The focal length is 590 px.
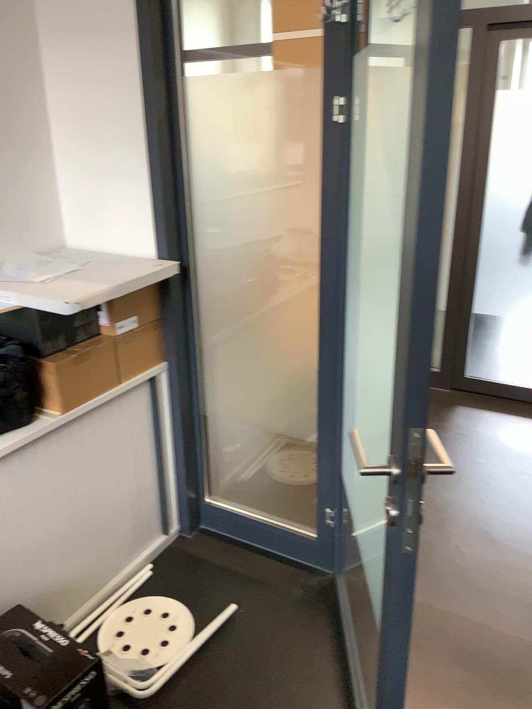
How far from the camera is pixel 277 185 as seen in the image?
6.21ft

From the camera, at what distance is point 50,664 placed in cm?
146

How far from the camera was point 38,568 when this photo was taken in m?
1.83

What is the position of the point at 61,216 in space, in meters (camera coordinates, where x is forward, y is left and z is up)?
(2.23, 0.77, 0.49)

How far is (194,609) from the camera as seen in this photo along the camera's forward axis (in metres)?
2.06

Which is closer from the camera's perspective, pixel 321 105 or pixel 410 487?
pixel 410 487

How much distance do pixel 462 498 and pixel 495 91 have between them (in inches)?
83.7

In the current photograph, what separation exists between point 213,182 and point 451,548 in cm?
166

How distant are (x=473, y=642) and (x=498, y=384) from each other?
1928mm

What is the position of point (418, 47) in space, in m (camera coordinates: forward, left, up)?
(0.80, -0.21, 0.41)

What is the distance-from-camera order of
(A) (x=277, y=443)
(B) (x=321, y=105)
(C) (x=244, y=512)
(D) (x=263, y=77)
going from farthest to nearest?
(A) (x=277, y=443)
(C) (x=244, y=512)
(D) (x=263, y=77)
(B) (x=321, y=105)

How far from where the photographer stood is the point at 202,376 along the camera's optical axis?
7.67 ft

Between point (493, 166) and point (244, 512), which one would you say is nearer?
point (244, 512)

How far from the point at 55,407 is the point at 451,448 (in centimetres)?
204

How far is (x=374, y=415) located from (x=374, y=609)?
3.68 feet

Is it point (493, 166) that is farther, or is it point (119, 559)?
point (493, 166)

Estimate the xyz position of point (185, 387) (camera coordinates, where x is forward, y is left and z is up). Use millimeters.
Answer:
(2277, 306, -159)

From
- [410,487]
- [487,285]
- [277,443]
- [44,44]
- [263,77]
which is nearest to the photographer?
[410,487]

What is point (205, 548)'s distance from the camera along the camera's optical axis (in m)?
2.38

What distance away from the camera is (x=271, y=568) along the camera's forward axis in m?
2.26

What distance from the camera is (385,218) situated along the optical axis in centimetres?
179

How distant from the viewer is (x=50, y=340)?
1.79 meters

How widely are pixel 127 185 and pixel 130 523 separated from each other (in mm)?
1237
